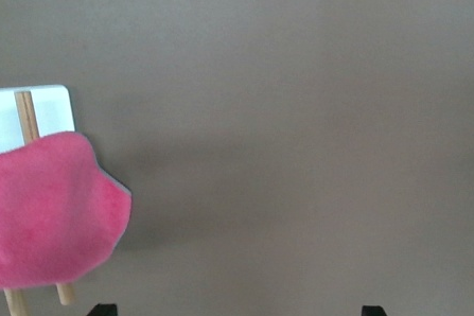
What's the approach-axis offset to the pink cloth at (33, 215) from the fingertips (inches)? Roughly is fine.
9
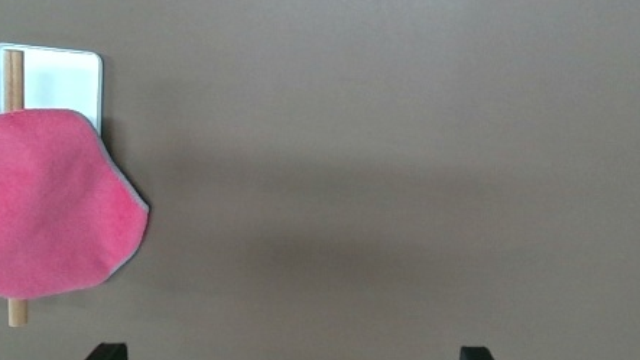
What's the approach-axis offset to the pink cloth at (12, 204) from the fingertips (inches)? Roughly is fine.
11
